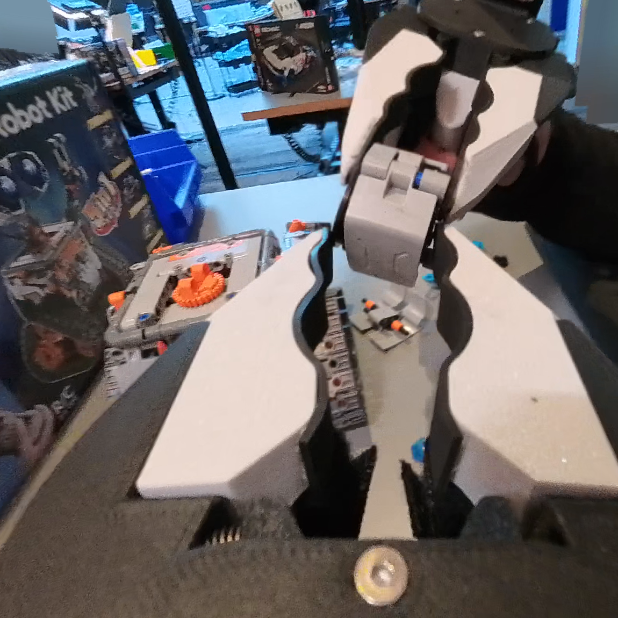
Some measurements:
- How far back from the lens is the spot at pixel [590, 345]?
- 3.1 in
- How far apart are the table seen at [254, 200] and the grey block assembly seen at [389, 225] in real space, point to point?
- 21.9 in
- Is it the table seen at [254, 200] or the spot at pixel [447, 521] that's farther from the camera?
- the table seen at [254, 200]
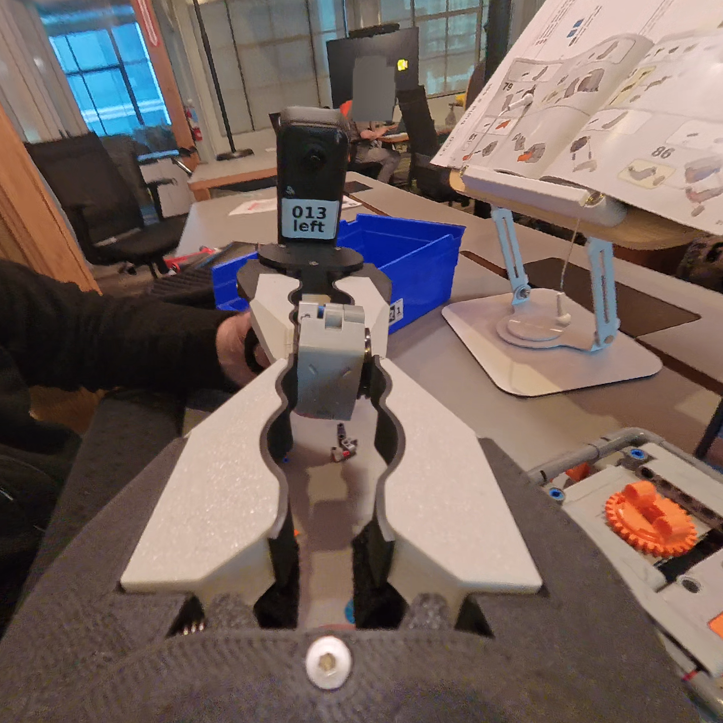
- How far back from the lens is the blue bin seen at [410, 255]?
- 19.3 in
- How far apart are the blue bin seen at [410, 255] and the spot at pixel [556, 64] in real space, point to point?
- 9.3 in
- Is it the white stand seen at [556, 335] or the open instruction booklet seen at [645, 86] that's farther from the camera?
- the white stand
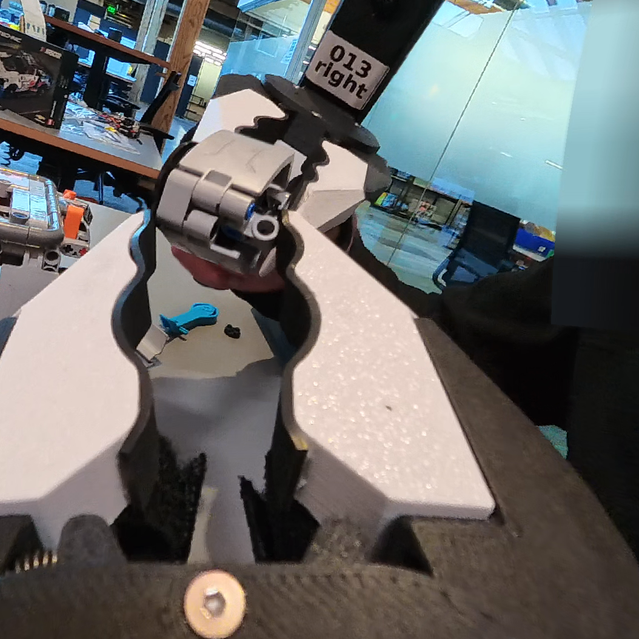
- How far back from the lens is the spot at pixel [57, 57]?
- 54.8 in
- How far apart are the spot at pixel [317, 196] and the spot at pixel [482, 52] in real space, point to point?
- 120.7 in
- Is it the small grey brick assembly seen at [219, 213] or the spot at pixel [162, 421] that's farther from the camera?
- the spot at pixel [162, 421]
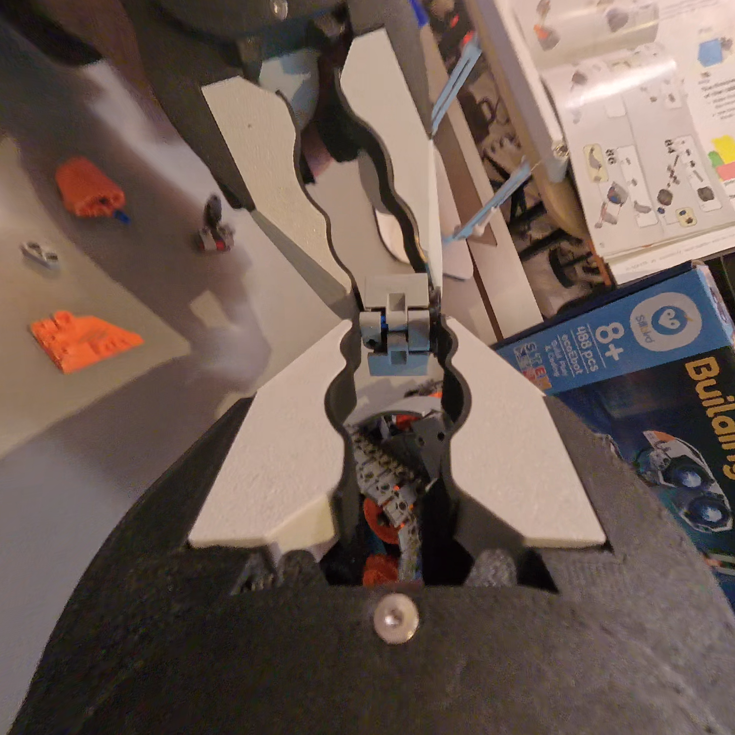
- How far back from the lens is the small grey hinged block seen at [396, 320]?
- 5.5 in
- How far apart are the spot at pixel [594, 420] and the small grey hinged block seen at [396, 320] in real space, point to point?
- 10.6 in
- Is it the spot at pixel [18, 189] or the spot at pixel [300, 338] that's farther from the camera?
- the spot at pixel [300, 338]
